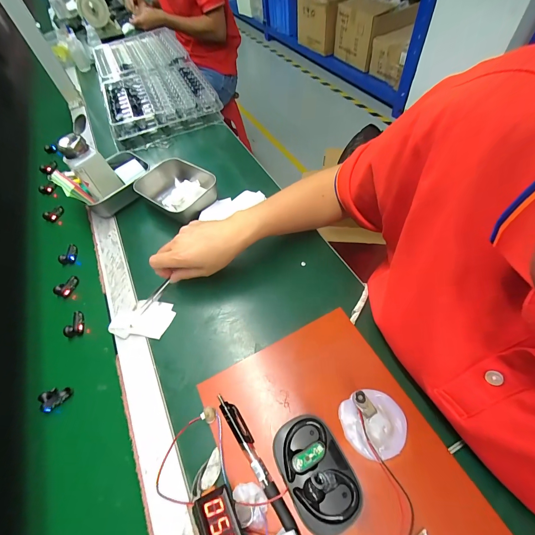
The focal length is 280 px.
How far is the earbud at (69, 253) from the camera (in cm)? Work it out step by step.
Opposite edges: (71, 244), (71, 264)
True size ~ 3.6 cm
Size in pixels = 264 - 244 = 20 px
Distance = focal length * true size / size in pixels = 280 * 3.6 / 20 = 50.4 cm
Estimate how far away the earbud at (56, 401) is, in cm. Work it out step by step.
Opposite edges: (40, 410), (72, 388)
True size ~ 4.7 cm
Size in pixels = sqrt((72 - 40)**2 + (410 - 388)**2) = 39 px
Distance = focal length * true size / size in pixels = 280 * 4.7 / 39 = 33.7 cm
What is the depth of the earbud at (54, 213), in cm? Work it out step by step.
Opposite edges: (43, 218), (64, 209)
True size ~ 4.4 cm
Size in pixels = sqrt((64 - 43)**2 + (218 - 209)**2) = 23 px
Distance = focal length * true size / size in pixels = 280 * 4.4 / 23 = 53.6 cm
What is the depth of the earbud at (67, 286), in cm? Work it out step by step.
Opposite edges: (54, 294), (78, 279)
True size ~ 4.5 cm
Size in pixels = sqrt((78 - 54)**2 + (294 - 279)**2) = 28 px
Distance = focal length * true size / size in pixels = 280 * 4.5 / 28 = 45.0 cm
